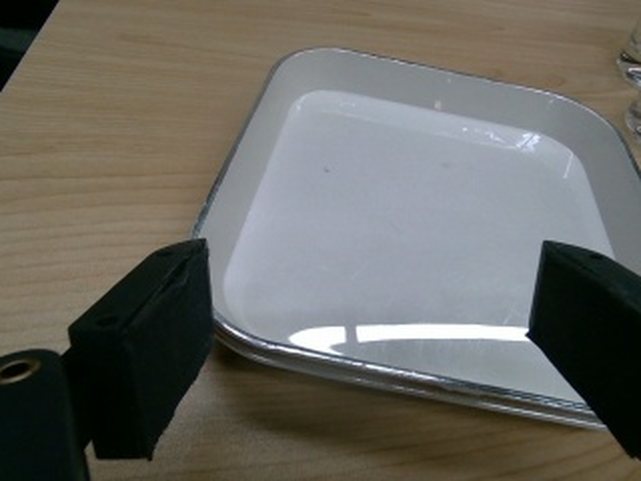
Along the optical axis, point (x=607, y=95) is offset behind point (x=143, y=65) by 0.048 m.
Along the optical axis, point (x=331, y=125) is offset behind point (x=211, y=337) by 0.093 m.
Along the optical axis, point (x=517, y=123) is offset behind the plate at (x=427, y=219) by 0.042 m.
